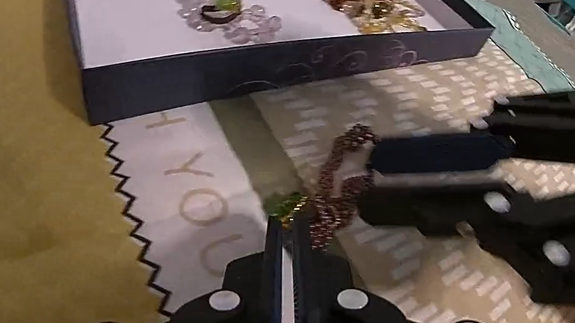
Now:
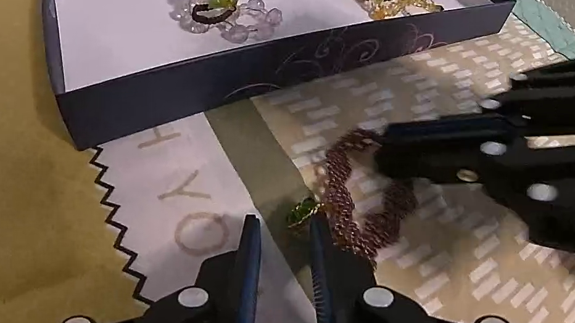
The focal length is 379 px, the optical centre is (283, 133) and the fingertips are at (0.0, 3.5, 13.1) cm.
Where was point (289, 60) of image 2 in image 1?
[286, 62]
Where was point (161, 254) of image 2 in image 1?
[166, 223]
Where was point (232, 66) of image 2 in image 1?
[234, 63]
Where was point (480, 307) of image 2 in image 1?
[448, 292]
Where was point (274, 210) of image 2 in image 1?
[270, 195]
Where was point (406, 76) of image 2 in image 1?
[390, 87]
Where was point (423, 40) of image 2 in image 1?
[406, 57]
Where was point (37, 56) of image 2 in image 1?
[52, 35]
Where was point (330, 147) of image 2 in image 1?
[319, 142]
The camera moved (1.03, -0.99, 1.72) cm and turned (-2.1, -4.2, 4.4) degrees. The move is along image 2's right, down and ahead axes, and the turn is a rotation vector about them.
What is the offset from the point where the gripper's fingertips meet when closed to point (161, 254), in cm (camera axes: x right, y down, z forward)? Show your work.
Match in image 1: (166, 223)
Lens distortion: too large to triangulate
Estimated depth: about 11.9 cm
Right of the camera: about -4.1 cm
Down from the camera: about 4.1 cm
From the fingertips = (right, down, depth) - fingertips = (-4.1, 4.1, 11.9) - (0.0, 3.5, 13.1) = (-4.1, 0.6, -1.2) cm
Would closing now pinch that exact spot? maybe
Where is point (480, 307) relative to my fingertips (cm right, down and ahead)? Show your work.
Match in image 1: (448, 292)
Lens distortion: too large to triangulate
Estimated depth: about 12.1 cm
Right of the camera: about 7.6 cm
Down from the camera: about 6.7 cm
From the fingertips = (right, down, depth) - fingertips = (7.6, 6.7, 12.1) - (0.0, 3.5, 13.1) = (7.6, 3.2, -1.0) cm
Would closing now pinch that exact spot? no
